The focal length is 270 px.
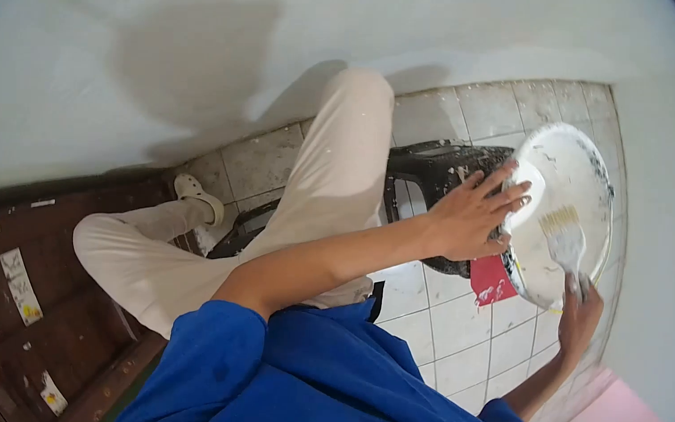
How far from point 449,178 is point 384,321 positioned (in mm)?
764

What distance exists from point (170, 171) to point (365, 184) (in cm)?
84.4

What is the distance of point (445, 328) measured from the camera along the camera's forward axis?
3.499ft

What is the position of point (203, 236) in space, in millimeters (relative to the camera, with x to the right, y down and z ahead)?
(-538, 100, 1008)

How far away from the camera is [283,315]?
345mm

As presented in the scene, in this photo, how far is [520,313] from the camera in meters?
1.085

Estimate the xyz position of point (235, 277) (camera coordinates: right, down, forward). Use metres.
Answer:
(-0.116, 0.075, 0.290)

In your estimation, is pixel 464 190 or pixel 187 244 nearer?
pixel 464 190

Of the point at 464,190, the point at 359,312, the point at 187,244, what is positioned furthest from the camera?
the point at 187,244

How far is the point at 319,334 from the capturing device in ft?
1.074

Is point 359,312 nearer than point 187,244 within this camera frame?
Yes

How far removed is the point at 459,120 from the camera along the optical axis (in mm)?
958

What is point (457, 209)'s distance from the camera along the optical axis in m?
0.319

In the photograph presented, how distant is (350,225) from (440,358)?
1.084m

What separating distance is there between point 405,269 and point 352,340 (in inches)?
29.71

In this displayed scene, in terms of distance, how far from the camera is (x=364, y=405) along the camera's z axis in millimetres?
193

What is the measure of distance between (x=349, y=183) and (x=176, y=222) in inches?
21.14

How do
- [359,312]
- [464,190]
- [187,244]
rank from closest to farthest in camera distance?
[464,190], [359,312], [187,244]

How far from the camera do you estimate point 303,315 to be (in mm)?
361

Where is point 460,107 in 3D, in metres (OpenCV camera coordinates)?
(0.485, -0.408, 0.944)

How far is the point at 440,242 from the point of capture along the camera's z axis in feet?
1.003

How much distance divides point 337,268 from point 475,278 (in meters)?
0.393
